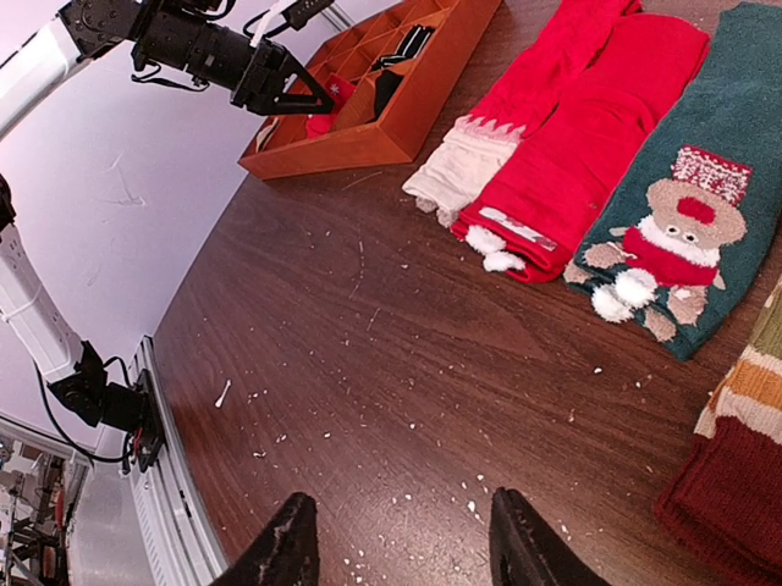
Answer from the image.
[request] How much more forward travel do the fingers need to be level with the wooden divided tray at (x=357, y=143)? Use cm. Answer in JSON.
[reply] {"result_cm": 33.4}
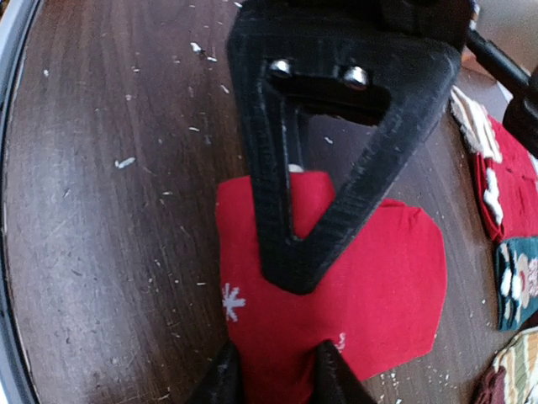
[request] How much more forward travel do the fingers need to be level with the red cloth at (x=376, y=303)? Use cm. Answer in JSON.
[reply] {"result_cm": 2.8}
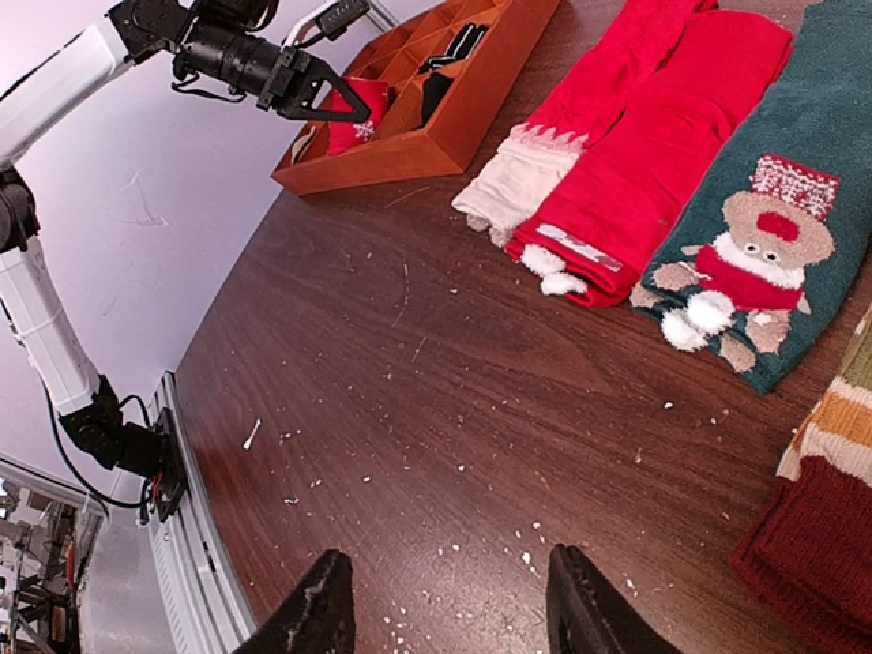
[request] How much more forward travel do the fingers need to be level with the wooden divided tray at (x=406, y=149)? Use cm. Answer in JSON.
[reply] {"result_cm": 32.4}
